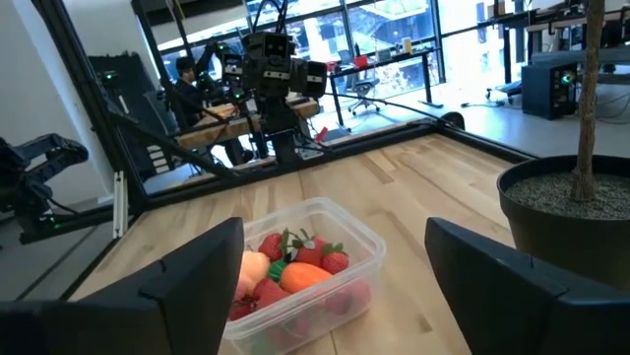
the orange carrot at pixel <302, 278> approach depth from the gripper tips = 172 mm.
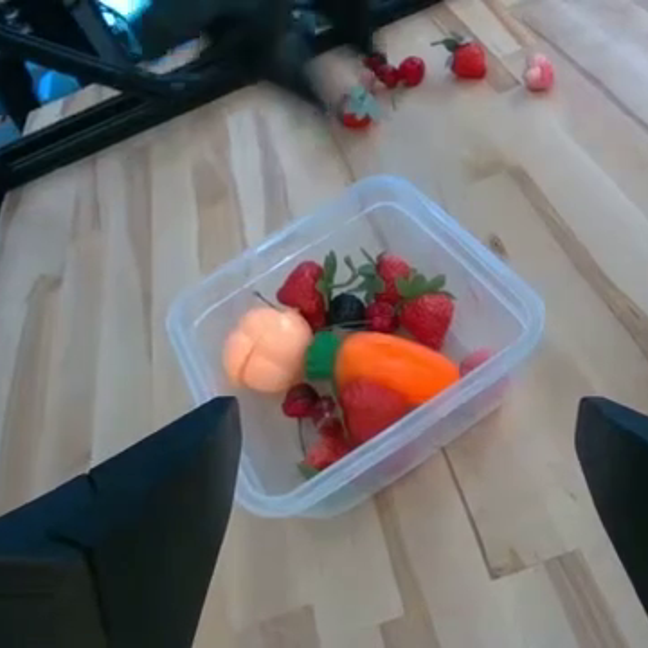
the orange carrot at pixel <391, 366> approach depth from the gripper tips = 194 mm.
